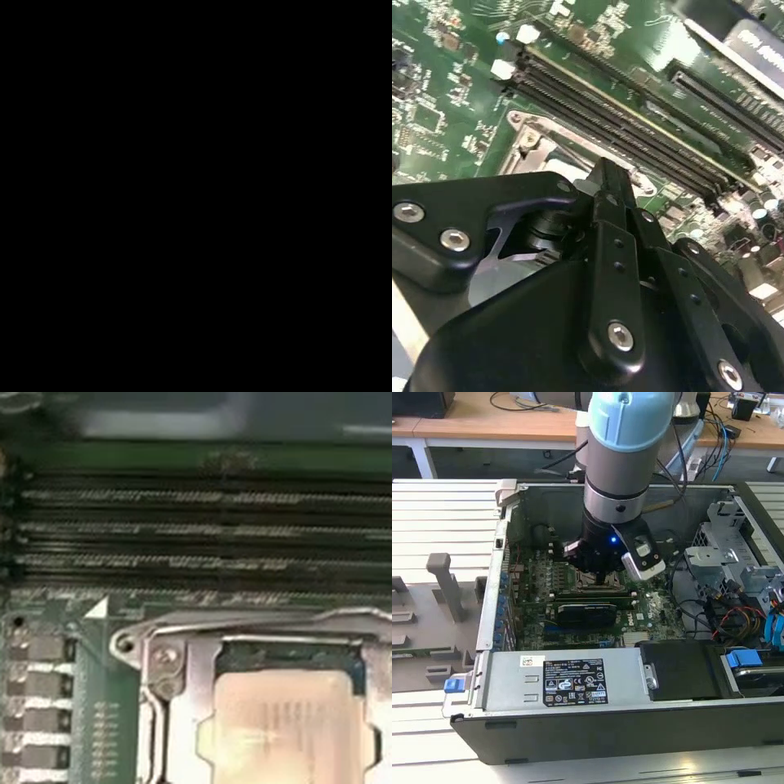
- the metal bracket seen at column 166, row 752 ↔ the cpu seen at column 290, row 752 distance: 1.4 inches
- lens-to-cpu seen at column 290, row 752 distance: 7.7 inches
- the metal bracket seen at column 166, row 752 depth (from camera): 7.9 inches
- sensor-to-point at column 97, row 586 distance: 8.6 inches
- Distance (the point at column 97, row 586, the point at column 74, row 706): 1.4 inches
